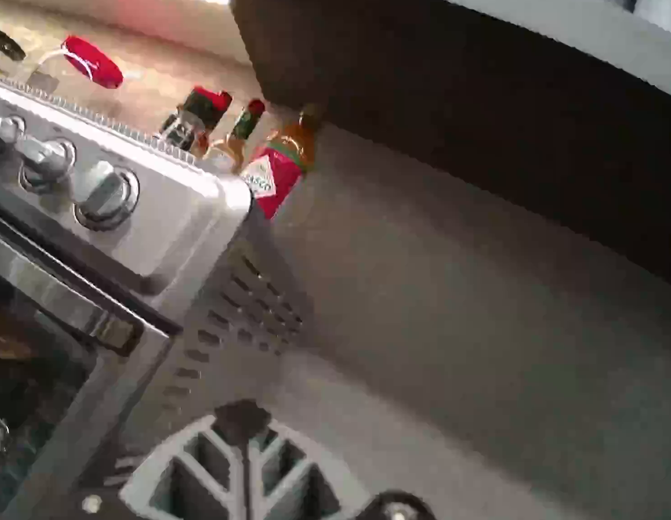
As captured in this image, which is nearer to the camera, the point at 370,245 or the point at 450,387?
the point at 450,387

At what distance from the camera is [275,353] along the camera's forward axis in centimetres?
47.8

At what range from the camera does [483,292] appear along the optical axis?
24.81 inches

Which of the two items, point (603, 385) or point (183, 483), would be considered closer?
point (183, 483)

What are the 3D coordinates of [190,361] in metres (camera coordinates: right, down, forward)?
(-0.097, 0.068, 0.289)

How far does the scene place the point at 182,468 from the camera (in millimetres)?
76

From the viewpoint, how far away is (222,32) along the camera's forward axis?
71.0cm

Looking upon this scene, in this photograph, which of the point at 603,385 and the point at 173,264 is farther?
the point at 603,385

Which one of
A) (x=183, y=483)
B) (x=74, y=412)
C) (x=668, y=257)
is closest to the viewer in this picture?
(x=183, y=483)

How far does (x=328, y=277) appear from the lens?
655mm

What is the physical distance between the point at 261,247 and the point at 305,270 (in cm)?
34.3

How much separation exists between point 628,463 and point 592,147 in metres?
0.396

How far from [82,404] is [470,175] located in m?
0.576

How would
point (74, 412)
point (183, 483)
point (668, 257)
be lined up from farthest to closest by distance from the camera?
point (668, 257) → point (74, 412) → point (183, 483)

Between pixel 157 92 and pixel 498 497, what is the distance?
85.2 cm

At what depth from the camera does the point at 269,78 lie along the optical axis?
682 mm

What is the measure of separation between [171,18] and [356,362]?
26.02 inches

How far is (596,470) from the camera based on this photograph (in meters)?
0.550

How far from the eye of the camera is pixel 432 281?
640mm

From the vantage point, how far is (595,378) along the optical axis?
1.918 feet

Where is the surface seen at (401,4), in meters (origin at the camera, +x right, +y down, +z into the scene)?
(0.069, -0.250, 0.438)

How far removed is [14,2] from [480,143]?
1.168 meters

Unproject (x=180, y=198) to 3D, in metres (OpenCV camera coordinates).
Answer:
(-0.097, -0.042, 0.275)
